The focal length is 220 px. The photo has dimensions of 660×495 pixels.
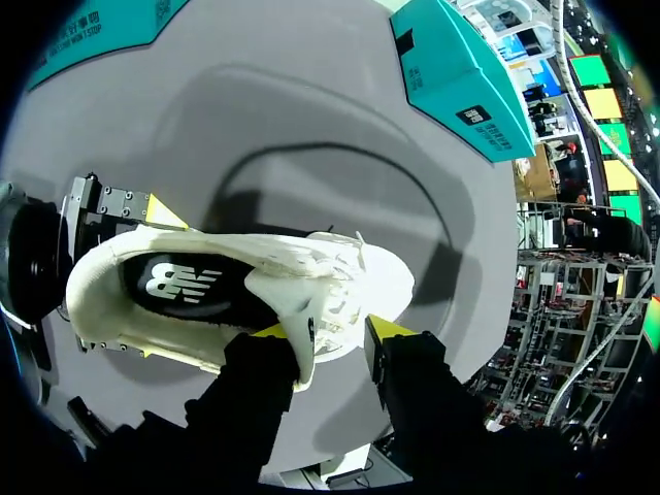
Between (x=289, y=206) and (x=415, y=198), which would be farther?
(x=415, y=198)

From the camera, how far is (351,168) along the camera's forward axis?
0.245 m

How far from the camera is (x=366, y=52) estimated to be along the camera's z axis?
26.2cm

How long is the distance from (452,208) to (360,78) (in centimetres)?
26.3

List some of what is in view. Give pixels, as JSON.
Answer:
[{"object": "tongue", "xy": [307, 345]}]

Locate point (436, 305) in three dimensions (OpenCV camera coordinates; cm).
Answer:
(17.2, 11.6, 32.7)

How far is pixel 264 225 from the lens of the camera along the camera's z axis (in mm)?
200

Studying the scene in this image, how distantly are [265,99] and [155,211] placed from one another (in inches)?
6.36

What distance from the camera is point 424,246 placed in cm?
30.6

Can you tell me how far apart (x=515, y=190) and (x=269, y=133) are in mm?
824

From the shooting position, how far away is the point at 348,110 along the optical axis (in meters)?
0.244

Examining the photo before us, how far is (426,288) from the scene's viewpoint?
0.311m

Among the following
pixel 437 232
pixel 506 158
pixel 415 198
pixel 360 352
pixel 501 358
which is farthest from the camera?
pixel 501 358

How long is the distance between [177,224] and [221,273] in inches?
1.97

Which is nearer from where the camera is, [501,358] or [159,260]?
[159,260]

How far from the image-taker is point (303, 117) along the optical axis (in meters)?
0.217

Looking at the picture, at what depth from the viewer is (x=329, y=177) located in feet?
0.762

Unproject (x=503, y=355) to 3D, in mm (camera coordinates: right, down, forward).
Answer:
(1816, 1270, 1553)
